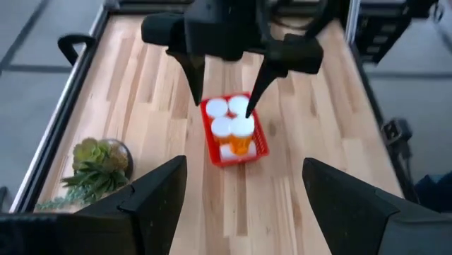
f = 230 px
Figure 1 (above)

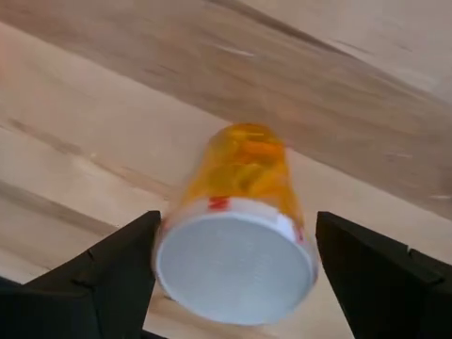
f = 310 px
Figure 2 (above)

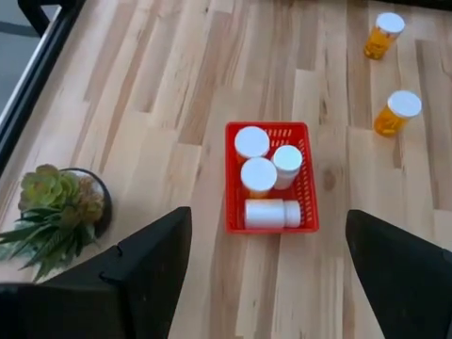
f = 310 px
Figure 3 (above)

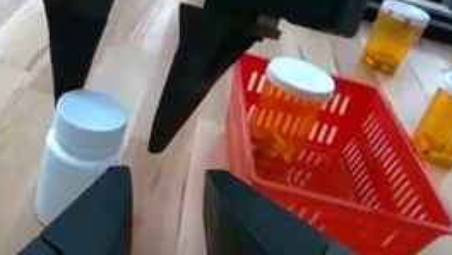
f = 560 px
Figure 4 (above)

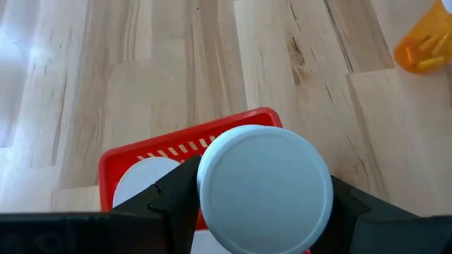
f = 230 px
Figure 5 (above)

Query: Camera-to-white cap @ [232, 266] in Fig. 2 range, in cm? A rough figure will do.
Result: Roughly 8 cm
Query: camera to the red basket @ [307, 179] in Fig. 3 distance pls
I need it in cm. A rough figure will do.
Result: Roughly 39 cm
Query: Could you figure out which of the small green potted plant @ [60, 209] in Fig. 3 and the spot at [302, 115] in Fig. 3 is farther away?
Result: The spot at [302, 115] in Fig. 3
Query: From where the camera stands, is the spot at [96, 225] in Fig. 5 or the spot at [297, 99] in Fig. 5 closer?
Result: The spot at [96, 225] in Fig. 5
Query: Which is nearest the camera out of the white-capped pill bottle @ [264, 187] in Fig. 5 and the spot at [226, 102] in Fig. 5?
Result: The white-capped pill bottle @ [264, 187] in Fig. 5
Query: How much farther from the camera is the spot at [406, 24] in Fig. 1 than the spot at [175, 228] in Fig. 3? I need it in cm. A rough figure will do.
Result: 66 cm
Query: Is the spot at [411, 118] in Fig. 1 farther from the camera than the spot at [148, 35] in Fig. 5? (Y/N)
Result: Y
